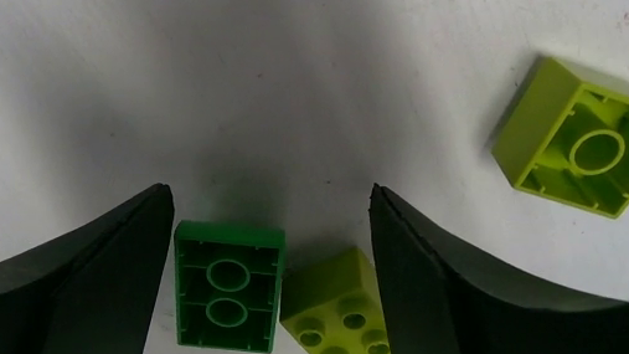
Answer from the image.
To place a caption next to the green lego at (x=583, y=139) inside the gap between the green lego at (x=583, y=139) and the gripper, should it sit to the left or right of the green lego at (x=583, y=139)?

left

To centre the green lego at (x=583, y=139) by trimming the frame, which side should I trim, left or right?

left

